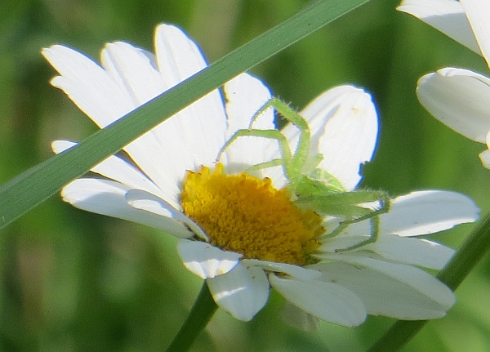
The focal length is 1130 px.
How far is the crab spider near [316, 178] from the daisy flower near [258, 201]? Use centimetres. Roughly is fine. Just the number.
1
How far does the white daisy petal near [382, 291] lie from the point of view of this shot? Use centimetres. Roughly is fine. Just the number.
9
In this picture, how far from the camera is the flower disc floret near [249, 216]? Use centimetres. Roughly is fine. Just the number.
10
